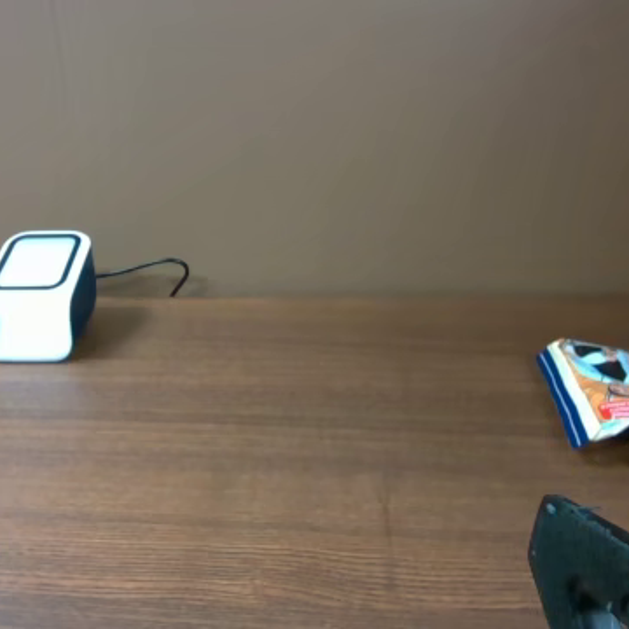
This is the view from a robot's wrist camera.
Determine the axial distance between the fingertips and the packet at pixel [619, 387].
10.9 in.
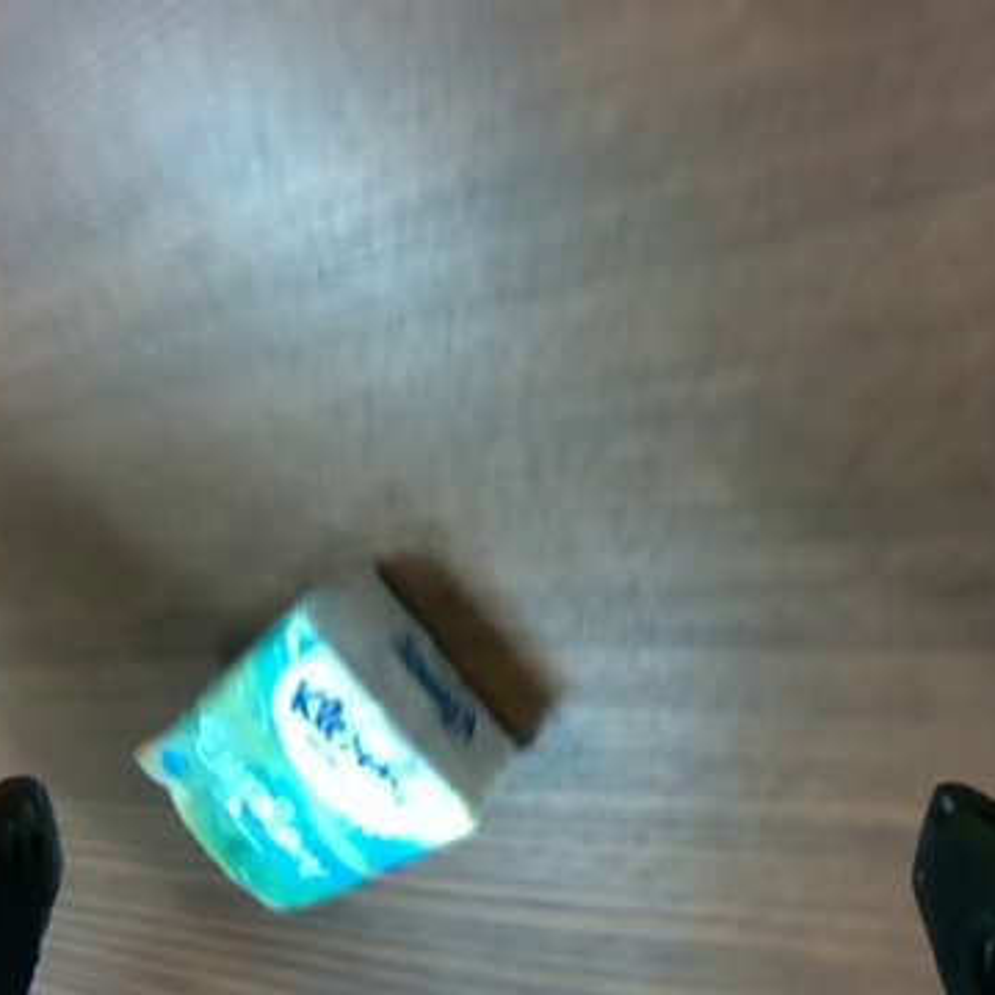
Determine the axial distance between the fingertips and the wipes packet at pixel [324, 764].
2.2 in.
